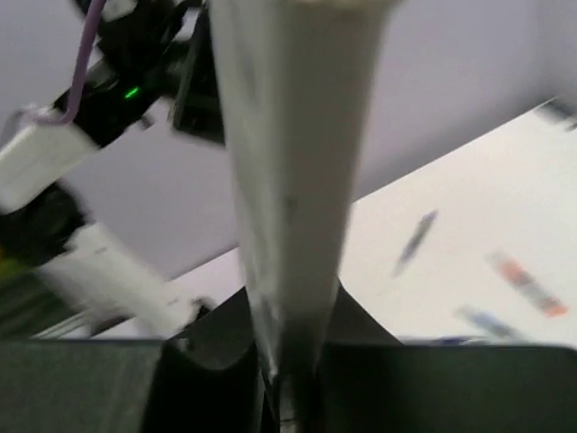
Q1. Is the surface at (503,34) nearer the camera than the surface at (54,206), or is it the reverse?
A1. the surface at (54,206)

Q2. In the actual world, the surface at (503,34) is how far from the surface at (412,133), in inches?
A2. 10.2in

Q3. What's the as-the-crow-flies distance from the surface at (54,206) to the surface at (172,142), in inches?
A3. 13.6in

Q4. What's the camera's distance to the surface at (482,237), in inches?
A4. 30.1in

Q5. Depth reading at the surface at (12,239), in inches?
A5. 21.8in

